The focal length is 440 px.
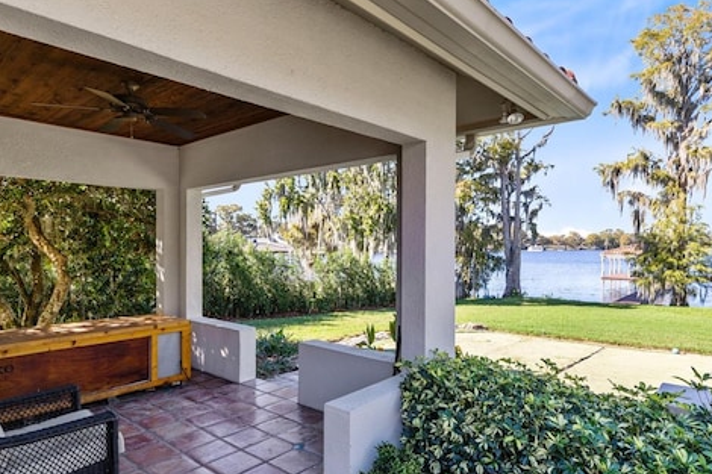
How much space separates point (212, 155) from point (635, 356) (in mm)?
8008

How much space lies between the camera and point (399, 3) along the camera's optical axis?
248 centimetres

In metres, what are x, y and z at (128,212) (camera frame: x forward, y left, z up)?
(7.16, 3.62, 0.38)

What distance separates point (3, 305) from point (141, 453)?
14.8 ft

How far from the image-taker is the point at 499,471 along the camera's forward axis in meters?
2.59

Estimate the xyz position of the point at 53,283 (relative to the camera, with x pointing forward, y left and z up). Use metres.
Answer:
(7.37, 4.91, -0.77)

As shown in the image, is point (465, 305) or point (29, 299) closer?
point (29, 299)

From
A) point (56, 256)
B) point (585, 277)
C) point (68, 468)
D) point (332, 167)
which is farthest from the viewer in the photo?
point (585, 277)

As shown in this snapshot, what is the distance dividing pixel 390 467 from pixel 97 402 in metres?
3.93

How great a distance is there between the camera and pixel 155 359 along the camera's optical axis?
18.0 ft

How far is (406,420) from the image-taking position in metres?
3.21

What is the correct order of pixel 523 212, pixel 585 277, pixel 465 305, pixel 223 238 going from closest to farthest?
pixel 223 238
pixel 465 305
pixel 523 212
pixel 585 277

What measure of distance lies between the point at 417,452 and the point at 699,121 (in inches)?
751

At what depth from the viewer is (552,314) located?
12.6 meters

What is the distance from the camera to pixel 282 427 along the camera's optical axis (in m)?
4.40

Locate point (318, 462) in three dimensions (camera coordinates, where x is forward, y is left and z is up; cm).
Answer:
(367, 30, -190)

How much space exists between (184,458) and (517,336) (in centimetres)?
786

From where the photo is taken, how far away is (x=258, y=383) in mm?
5776

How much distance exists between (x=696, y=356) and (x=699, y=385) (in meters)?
6.75

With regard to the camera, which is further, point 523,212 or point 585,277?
point 585,277

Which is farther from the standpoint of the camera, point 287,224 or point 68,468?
point 287,224

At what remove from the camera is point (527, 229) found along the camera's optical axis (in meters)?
19.0

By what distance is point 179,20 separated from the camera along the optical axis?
2039mm
